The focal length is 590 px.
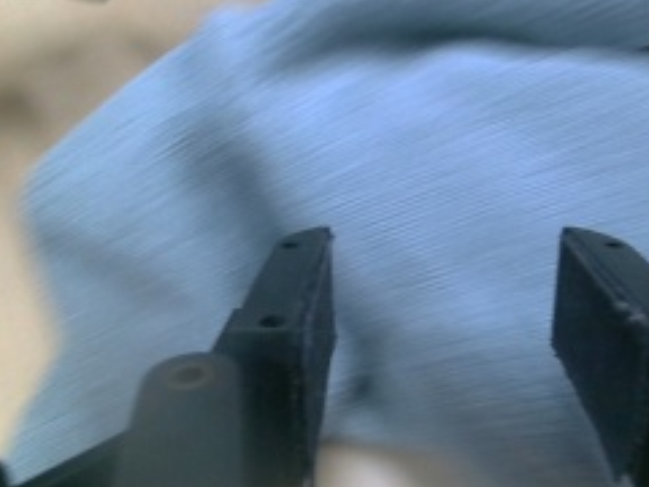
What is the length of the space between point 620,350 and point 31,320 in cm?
22.7

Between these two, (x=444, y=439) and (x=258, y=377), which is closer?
(x=258, y=377)

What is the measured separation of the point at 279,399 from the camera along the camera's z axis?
0.07m

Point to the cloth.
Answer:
[498, 87]

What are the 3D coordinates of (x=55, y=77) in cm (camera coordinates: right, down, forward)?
(-14.8, -9.3, 34.4)

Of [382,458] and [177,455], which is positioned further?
[382,458]

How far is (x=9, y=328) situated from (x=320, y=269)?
0.640ft

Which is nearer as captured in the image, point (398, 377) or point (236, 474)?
point (236, 474)

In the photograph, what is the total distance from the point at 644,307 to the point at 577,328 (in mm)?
18

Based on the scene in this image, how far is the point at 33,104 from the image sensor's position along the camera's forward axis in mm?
333

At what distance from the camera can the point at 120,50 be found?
0.34 meters

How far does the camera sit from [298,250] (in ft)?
0.31

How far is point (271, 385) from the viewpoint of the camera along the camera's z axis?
72 millimetres

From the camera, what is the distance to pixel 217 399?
6.2cm

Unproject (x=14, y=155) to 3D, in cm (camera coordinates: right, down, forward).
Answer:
(-15.1, -4.4, 30.8)

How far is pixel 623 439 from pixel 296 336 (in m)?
0.04

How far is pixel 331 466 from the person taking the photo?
170 mm

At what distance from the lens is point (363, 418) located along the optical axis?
17.3cm
